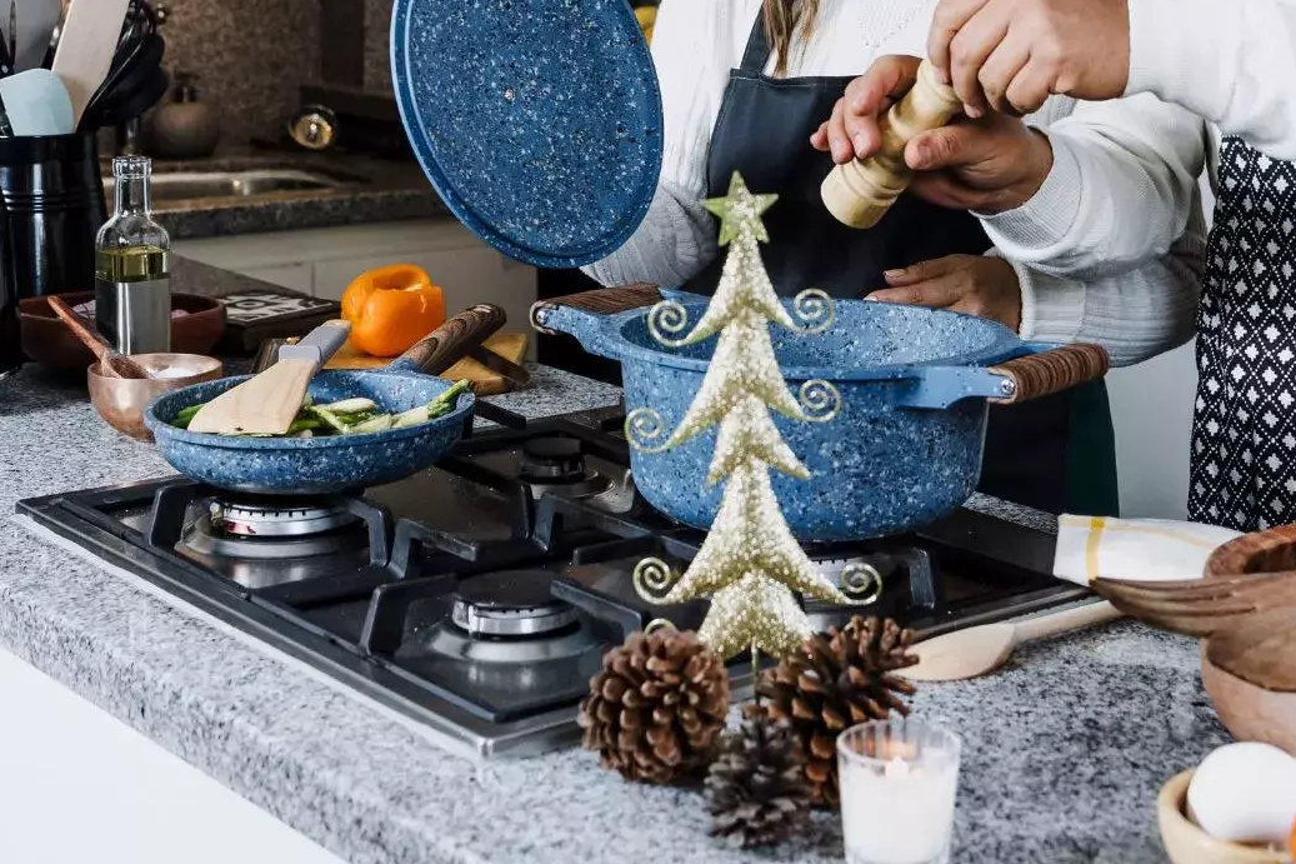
more remote of the gold christmas tree ornament at pixel (746, 452) and the blue speckled frying pan at pixel (334, 449): blue speckled frying pan
point-to-point distance the blue speckled cooking pot at pixel (869, 428)–the gold christmas tree ornament at pixel (746, 452) (m): 0.15
3D distance between the blue speckled frying pan at pixel (334, 449) and the spot at (88, 659) (m): 0.25
the blue speckled cooking pot at pixel (869, 428) z distance from camera (m): 2.14
shallower of the spot at (799, 99) and the spot at (88, 659): spot at (88, 659)
